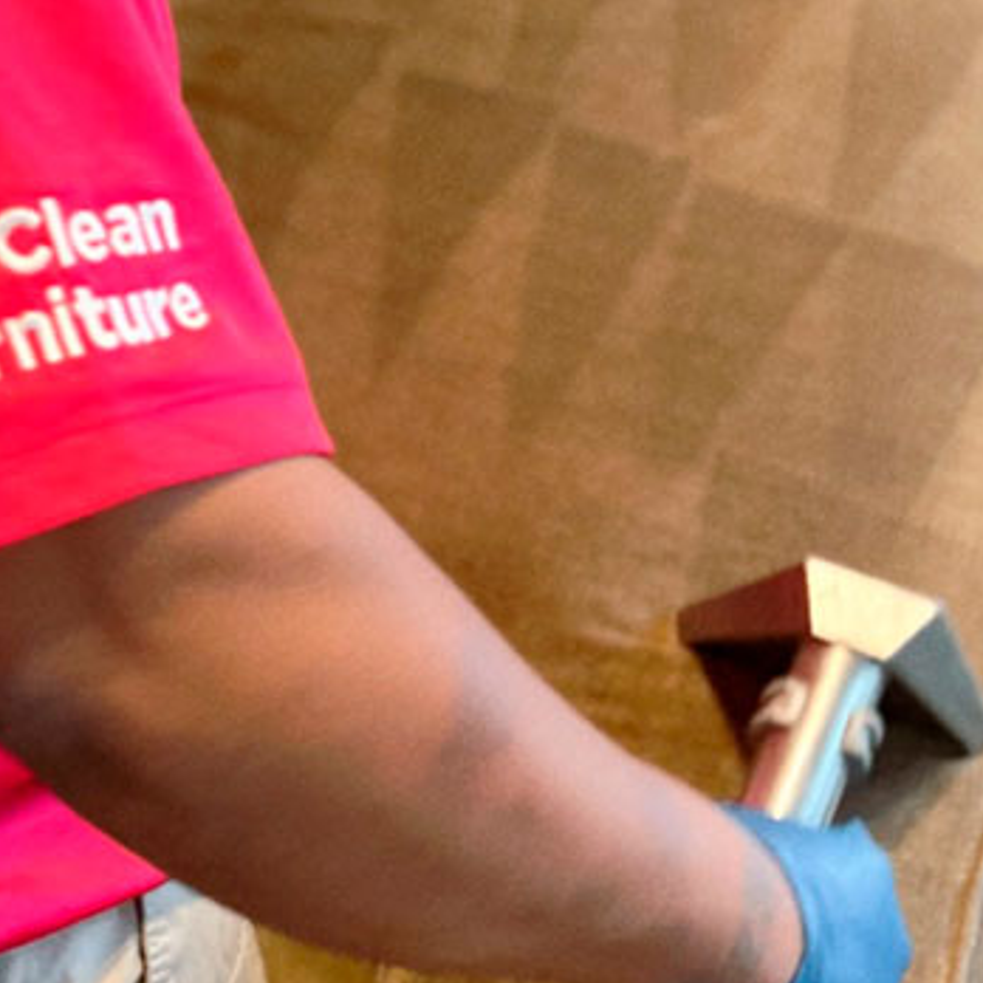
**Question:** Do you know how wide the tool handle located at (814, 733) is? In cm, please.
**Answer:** The real-world width of the tool handle located at (814, 733) is close to 4.1 cm.

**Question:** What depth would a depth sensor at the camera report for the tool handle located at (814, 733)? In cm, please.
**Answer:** Measured from the camera, the tool handle located at (814, 733) is 86.7 cm away.

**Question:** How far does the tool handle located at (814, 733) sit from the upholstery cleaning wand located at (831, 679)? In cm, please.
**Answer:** As the crow flies, the upholstery cleaning wand located at (831, 679) to the tool handle located at (814, 733) is 2.0 cm.

